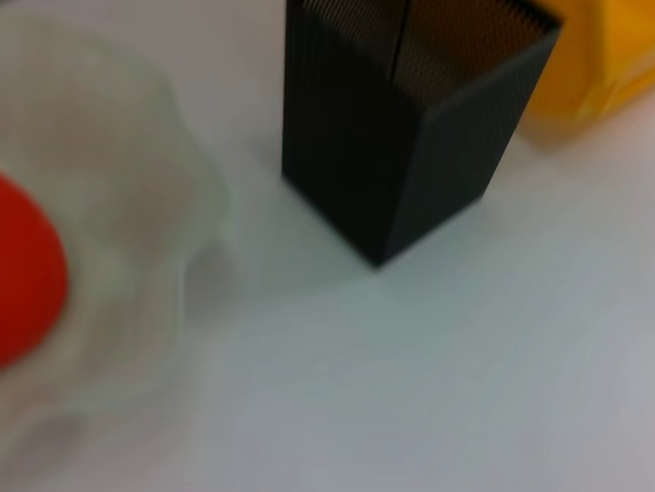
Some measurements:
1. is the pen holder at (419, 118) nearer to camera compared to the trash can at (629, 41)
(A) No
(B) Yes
(B) Yes
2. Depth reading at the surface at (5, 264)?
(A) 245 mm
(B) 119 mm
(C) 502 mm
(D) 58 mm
(A) 245 mm
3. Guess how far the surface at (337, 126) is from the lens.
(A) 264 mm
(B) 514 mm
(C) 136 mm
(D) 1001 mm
(A) 264 mm
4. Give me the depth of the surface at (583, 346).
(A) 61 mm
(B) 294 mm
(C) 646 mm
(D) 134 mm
(B) 294 mm
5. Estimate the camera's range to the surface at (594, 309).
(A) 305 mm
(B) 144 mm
(A) 305 mm
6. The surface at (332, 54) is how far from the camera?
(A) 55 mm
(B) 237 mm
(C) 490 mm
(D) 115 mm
(B) 237 mm
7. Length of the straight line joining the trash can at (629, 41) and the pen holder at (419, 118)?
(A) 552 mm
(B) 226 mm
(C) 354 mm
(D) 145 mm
(D) 145 mm
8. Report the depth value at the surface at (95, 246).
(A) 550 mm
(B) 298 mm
(B) 298 mm
